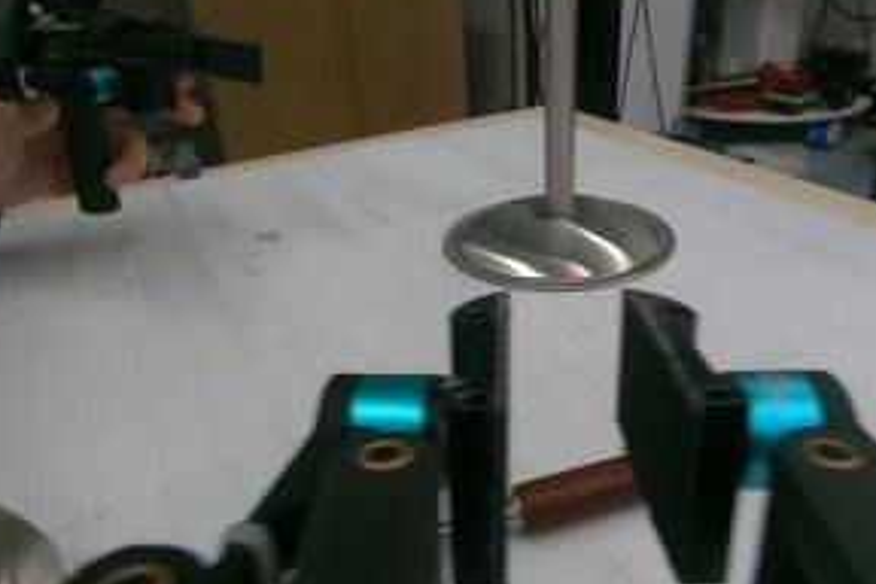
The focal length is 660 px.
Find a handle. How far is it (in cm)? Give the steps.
Position in the image: (579, 494)
Endpoints: (568, 472), (581, 519)
Apparent size = sqrt((581 - 568)^2 + (519 - 472)^2) = 49 px
True size ≈ 1.5 cm
Distance from the camera = focal length * true size / apparent size = 660 * 1.5 / 49 = 20.2 cm
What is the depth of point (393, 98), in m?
1.91
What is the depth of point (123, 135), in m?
0.40
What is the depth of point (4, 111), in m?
0.35
